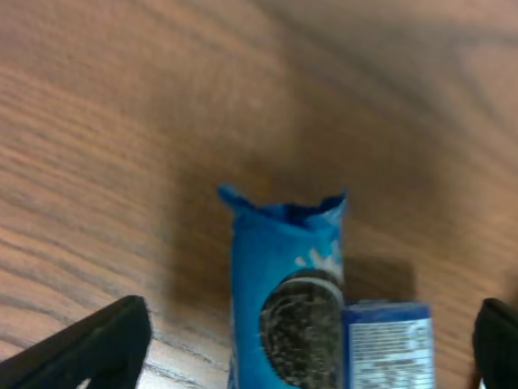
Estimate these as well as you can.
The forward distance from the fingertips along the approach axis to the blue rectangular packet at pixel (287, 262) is 2.9 centimeters.
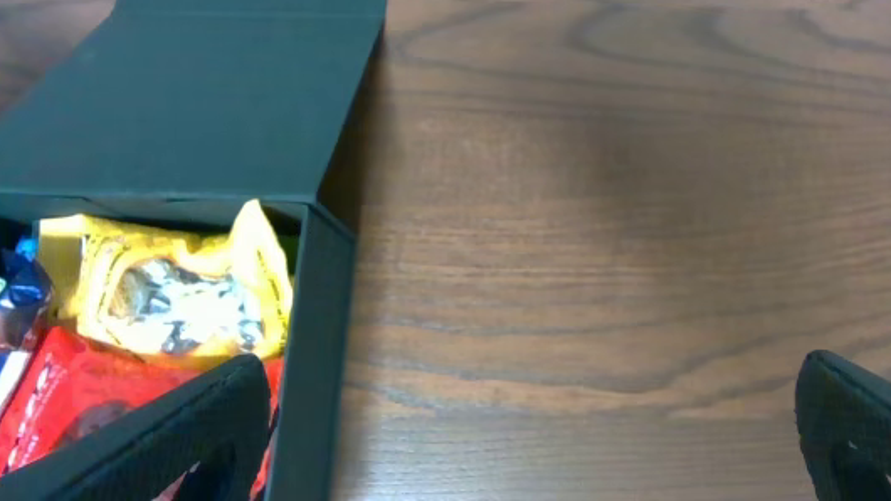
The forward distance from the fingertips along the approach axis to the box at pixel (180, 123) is 22.6 centimeters.
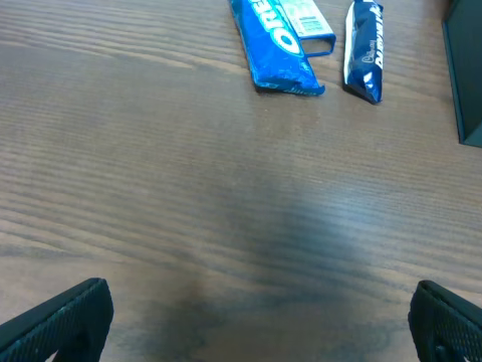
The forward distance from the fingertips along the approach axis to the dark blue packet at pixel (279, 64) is 19.6 centimeters.
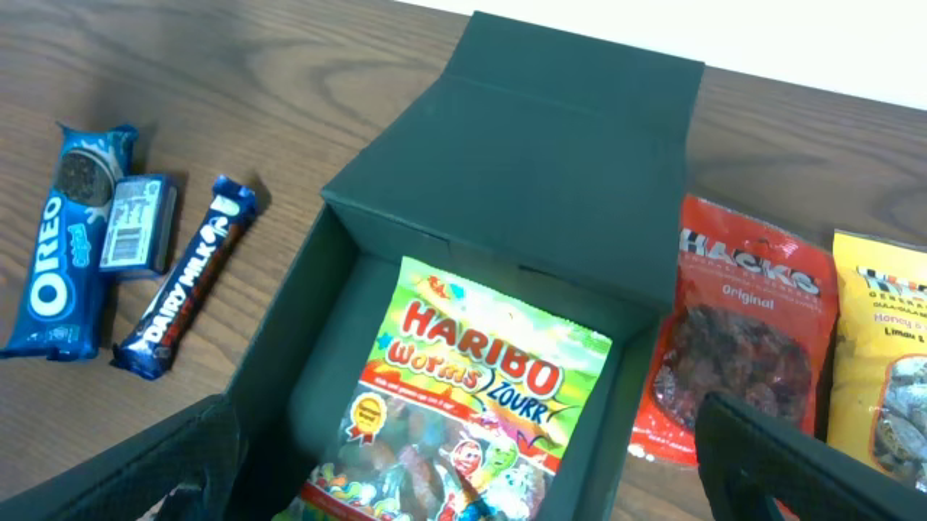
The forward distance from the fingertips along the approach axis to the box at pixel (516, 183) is 21.8 centimeters.
